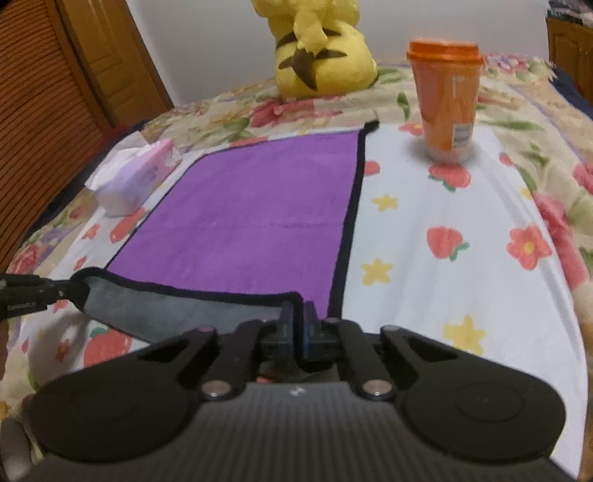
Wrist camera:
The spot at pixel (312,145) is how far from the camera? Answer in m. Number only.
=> 0.364
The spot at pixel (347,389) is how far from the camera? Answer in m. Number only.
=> 0.056
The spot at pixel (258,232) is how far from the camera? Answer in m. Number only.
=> 0.262
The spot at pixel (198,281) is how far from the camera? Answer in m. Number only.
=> 0.240
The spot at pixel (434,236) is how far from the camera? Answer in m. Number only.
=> 0.206
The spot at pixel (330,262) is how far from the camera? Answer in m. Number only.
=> 0.213
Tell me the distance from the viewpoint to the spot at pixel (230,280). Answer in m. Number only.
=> 0.229
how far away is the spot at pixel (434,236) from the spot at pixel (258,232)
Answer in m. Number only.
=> 0.161
